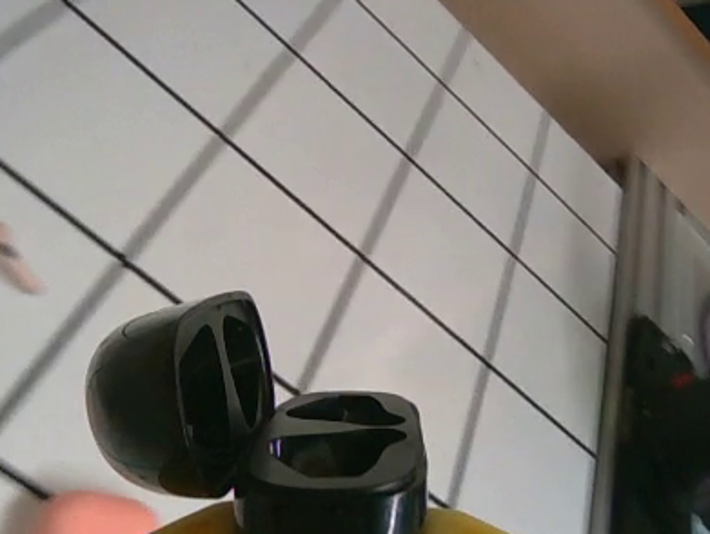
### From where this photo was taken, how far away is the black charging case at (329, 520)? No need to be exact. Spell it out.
Seven centimetres.

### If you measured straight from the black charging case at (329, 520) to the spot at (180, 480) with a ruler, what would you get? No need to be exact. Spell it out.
Two centimetres.

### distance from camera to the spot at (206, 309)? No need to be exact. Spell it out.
Nine centimetres.

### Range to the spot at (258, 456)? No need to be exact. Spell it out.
Eight centimetres.

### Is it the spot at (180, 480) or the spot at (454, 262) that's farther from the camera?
The spot at (454, 262).

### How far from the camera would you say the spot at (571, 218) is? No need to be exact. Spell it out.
Fifty-seven centimetres.

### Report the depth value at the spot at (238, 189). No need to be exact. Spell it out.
Thirty-seven centimetres.

